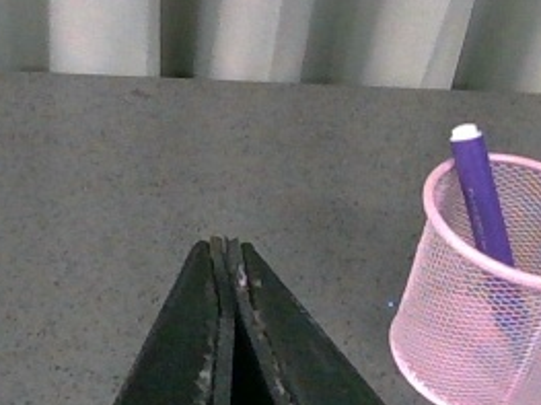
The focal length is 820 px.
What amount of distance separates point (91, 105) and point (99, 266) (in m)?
0.174

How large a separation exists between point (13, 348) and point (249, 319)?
1.150ft

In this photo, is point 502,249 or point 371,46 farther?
point 371,46

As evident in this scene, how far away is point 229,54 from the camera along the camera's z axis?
0.637 metres

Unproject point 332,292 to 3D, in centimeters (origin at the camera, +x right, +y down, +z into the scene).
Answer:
(3.2, 4.9, 47.4)

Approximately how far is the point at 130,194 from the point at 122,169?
2.6 centimetres

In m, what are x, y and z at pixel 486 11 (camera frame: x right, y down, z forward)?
(0.168, -0.152, 0.668)

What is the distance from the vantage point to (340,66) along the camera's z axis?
691 mm

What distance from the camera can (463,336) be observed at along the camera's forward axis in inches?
15.47

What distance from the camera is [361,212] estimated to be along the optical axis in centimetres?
53.8

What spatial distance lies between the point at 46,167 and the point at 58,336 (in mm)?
147

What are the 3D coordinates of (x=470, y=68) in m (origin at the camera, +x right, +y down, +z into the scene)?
(0.164, -0.113, 0.708)

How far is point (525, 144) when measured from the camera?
2.087 ft

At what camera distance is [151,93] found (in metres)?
0.620

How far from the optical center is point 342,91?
0.664m

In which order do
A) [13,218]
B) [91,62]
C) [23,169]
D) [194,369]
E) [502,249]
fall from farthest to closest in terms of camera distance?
[91,62] → [23,169] → [13,218] → [502,249] → [194,369]

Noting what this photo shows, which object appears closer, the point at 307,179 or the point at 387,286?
the point at 387,286

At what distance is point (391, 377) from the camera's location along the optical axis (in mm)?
433

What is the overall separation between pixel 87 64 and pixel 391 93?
24.3 cm

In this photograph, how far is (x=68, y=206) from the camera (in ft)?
1.637

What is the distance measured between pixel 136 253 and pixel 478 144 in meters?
0.198

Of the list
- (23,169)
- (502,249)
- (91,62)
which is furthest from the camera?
(91,62)

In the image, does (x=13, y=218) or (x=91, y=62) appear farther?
(x=91, y=62)
